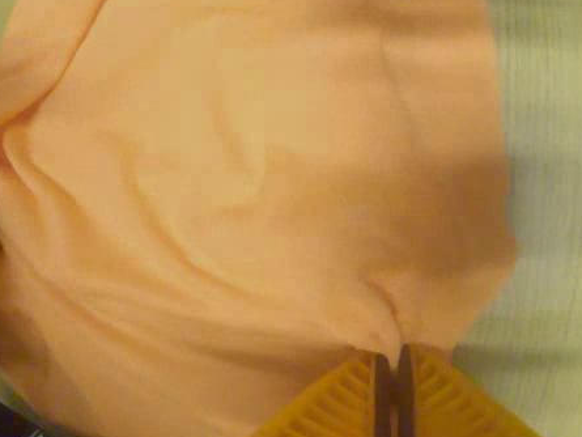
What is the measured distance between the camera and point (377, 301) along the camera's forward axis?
138 millimetres

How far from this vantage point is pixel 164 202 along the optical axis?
16.4 centimetres

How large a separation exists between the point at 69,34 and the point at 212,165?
0.399 feet

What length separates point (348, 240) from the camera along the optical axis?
0.14 meters

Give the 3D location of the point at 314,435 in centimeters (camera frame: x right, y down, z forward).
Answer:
(0.2, 6.3, 9.5)

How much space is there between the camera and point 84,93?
177 millimetres

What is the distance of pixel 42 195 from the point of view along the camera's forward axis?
0.605ft

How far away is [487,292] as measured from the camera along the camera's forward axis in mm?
132

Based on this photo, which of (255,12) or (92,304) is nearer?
(255,12)

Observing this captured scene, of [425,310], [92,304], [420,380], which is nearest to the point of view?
[420,380]

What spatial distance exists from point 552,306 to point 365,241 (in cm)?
7.3

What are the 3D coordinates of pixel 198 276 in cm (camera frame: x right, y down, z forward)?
(-3.7, 2.6, 16.0)

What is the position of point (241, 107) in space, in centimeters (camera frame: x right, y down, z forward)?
(-2.0, -4.6, 15.3)

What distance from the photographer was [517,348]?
13.1cm

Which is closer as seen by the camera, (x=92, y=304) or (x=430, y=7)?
(x=430, y=7)

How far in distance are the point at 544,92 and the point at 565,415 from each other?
5.75 inches

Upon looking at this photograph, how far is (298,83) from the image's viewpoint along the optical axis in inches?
5.67

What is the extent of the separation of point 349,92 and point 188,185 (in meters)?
0.07

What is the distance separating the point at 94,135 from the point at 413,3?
0.497ft

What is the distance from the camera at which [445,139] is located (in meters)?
0.13

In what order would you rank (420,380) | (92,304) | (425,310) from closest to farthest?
1. (420,380)
2. (425,310)
3. (92,304)

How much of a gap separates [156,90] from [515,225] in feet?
0.50
